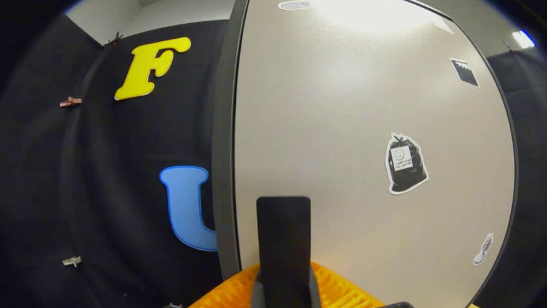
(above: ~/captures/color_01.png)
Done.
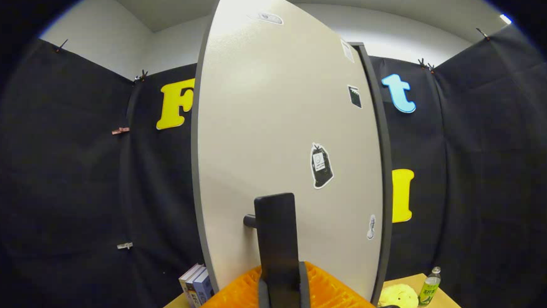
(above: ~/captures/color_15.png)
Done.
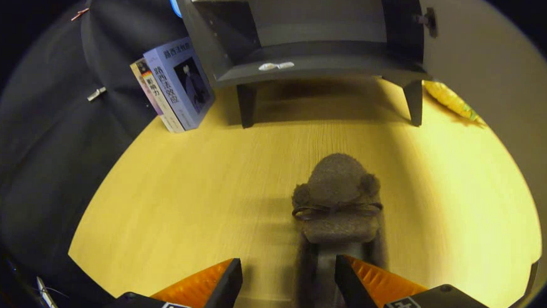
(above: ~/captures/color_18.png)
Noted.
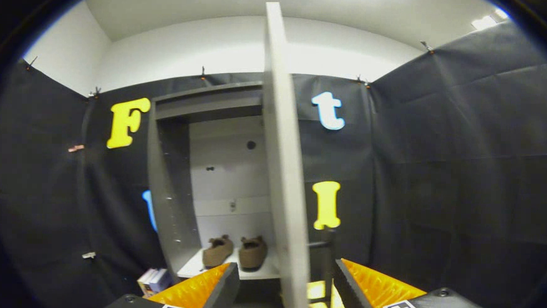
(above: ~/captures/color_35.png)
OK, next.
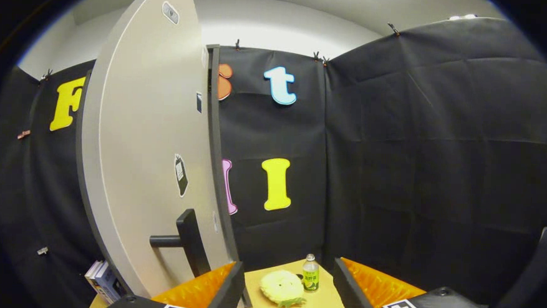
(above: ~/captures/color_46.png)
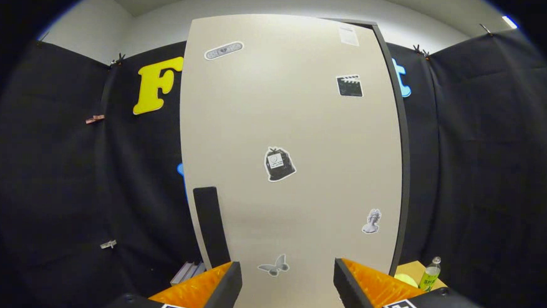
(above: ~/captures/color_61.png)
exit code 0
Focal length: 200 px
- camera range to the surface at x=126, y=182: 69.7 centimeters
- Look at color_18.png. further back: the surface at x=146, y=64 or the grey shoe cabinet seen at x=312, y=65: the surface at x=146, y=64
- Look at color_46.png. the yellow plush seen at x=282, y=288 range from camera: 54.2 centimeters
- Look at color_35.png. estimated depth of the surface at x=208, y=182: 78.2 centimeters
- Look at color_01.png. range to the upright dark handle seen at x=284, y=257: 10.3 centimeters
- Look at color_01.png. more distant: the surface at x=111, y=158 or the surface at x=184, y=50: the surface at x=184, y=50
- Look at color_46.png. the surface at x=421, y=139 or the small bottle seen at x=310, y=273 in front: the small bottle seen at x=310, y=273
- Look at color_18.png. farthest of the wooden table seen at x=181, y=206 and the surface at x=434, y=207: the wooden table seen at x=181, y=206
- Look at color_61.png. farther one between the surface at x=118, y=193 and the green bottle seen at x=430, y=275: the surface at x=118, y=193
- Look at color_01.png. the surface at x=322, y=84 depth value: 16.0 centimeters
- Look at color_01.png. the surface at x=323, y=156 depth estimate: 15.3 centimeters
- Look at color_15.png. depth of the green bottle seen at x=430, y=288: 33.0 centimeters
